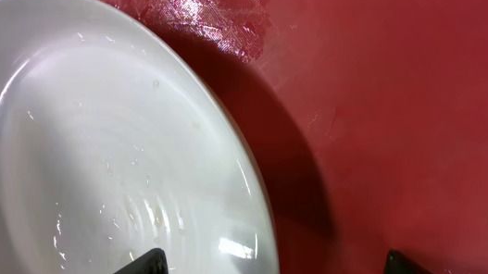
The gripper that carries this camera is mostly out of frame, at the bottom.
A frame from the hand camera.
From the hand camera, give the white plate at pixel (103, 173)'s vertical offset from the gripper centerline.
0.5 in up
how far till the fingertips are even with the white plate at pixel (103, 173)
1.3 in
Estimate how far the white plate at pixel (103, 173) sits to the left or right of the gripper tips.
2.7 in to the left
